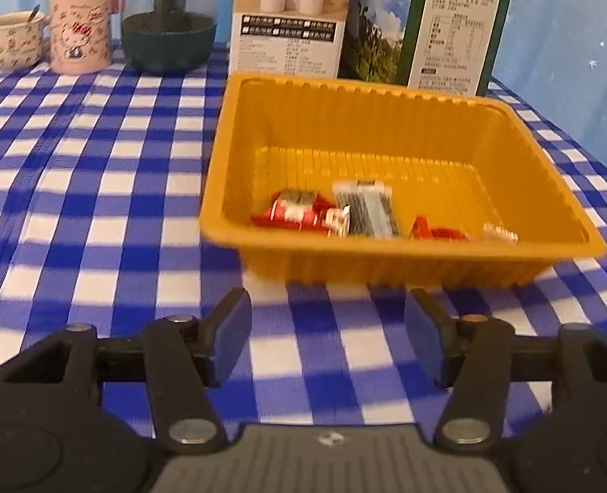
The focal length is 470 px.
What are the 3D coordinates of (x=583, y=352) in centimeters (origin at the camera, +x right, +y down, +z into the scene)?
(5.4, 2.3, 7.9)

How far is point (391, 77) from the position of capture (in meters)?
0.479

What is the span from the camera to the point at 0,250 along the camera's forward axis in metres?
0.290

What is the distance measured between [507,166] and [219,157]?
0.858 feet

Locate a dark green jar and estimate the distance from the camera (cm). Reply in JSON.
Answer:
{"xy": [168, 17], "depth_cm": 50.0}

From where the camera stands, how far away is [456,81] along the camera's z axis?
486 mm

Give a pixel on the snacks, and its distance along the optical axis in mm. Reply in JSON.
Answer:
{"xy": [331, 213], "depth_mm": 325}

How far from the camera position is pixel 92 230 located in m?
0.321

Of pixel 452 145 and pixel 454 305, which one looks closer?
pixel 454 305

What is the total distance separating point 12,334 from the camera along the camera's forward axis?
9.62 inches

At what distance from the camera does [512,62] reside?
78.6 cm

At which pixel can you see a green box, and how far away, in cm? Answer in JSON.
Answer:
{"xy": [452, 24], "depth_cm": 43.7}

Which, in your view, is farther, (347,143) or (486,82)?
(486,82)

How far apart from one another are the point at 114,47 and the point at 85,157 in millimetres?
310

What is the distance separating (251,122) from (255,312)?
0.185 meters

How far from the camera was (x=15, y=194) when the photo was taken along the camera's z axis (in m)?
0.333

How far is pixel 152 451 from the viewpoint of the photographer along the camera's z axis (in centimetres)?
6.1

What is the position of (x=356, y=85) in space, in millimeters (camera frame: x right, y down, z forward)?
(47, -144, 399)

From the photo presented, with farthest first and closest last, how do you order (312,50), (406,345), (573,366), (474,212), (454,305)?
(312,50) → (474,212) → (454,305) → (406,345) → (573,366)

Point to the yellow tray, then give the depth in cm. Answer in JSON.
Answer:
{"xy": [406, 270], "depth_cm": 30.1}

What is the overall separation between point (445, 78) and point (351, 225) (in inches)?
10.23

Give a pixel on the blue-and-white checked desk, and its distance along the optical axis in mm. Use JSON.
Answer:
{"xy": [30, 239], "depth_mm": 303}

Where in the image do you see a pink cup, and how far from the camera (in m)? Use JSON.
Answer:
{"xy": [82, 19], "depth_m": 0.481}
